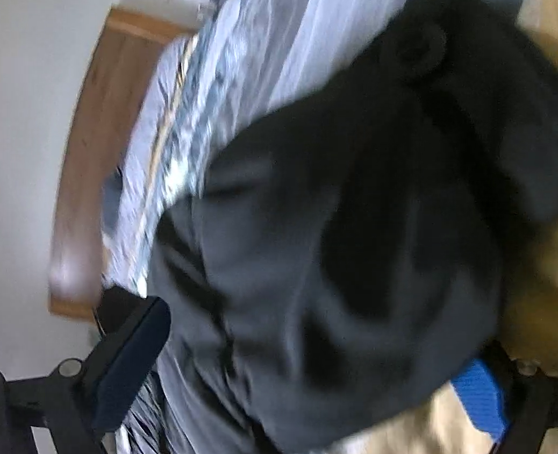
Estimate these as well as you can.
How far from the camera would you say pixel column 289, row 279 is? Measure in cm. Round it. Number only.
10
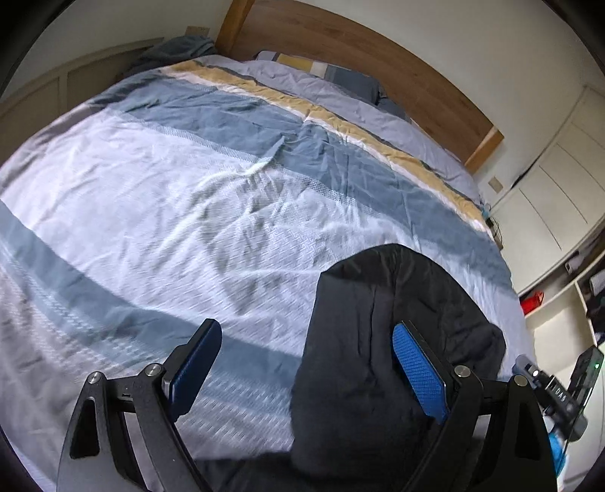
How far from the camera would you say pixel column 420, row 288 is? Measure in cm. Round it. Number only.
29
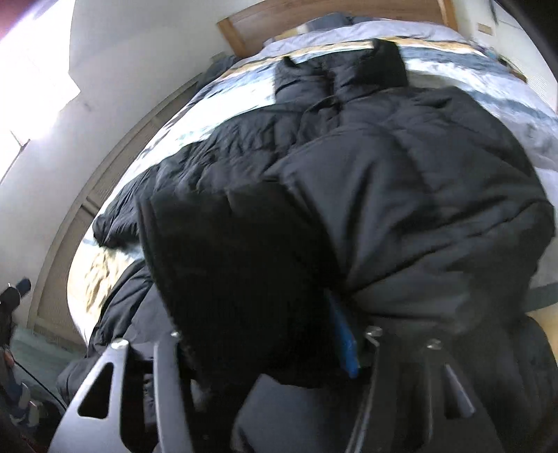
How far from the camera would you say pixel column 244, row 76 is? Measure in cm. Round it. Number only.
86
